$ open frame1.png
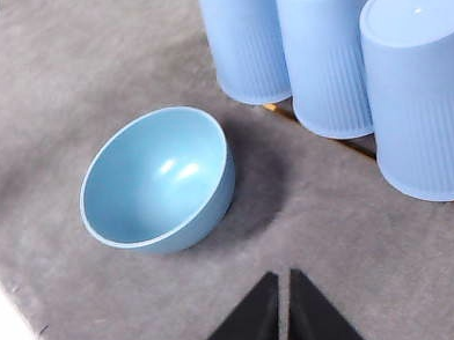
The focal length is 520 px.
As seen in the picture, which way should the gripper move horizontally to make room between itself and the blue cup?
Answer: Left
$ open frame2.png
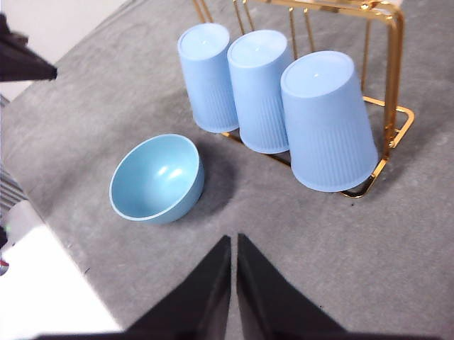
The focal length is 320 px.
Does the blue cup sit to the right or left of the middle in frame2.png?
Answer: Right
